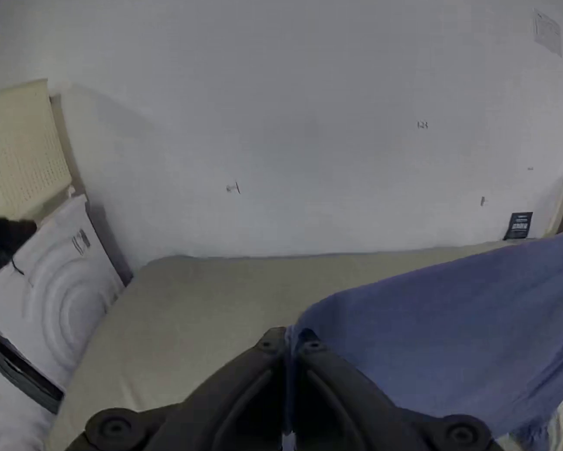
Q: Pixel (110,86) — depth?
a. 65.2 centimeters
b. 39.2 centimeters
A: a
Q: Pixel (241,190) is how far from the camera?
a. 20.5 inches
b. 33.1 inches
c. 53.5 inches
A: b
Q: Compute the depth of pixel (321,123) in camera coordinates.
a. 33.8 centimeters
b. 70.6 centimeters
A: b
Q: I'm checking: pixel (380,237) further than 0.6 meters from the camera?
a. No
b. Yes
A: b
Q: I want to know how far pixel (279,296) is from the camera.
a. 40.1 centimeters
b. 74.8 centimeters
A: b
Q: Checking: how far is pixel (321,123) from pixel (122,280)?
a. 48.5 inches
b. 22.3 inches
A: a
